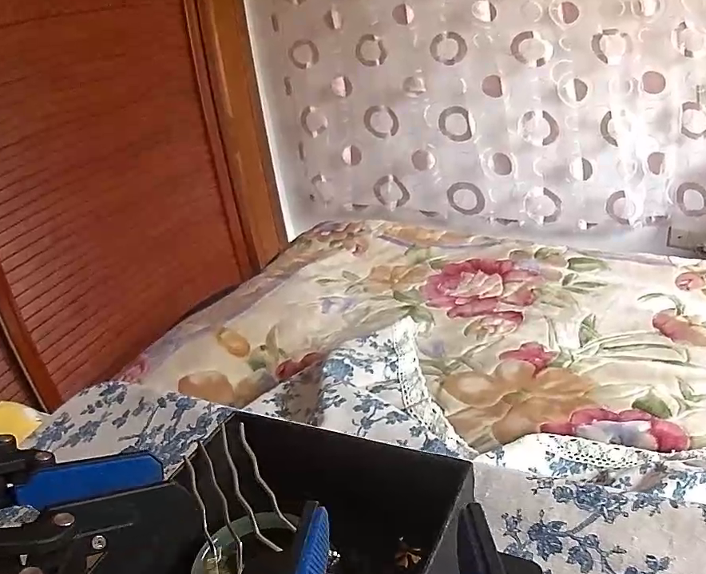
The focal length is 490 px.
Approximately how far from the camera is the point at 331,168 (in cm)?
223.9

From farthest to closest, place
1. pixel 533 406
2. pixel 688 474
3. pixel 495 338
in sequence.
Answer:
pixel 495 338
pixel 533 406
pixel 688 474

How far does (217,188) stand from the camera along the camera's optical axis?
1.299 meters

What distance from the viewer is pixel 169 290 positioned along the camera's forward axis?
1.157 meters

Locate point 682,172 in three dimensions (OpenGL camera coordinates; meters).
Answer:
(1.227, 0.513, -1.555)

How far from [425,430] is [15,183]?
860 mm

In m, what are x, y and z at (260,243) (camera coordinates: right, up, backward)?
(-0.276, 0.135, -1.467)

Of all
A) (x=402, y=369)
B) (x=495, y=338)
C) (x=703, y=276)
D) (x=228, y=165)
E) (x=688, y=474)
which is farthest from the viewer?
(x=228, y=165)

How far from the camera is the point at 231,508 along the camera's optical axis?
8.86 inches

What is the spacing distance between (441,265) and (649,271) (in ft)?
1.713

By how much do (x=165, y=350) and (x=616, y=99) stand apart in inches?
67.60

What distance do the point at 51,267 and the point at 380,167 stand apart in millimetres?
1541

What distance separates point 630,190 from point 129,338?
1.784 metres

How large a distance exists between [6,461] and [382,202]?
2125 mm

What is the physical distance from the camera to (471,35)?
1.724 metres

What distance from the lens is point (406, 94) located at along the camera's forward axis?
1944 mm

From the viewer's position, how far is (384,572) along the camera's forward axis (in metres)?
0.190

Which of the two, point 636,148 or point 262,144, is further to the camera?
point 262,144

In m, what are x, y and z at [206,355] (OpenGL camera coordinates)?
(-0.271, -0.118, -0.875)

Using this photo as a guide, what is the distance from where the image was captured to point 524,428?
0.634 m

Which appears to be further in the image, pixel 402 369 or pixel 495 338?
pixel 495 338

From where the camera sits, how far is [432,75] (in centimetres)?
186.2
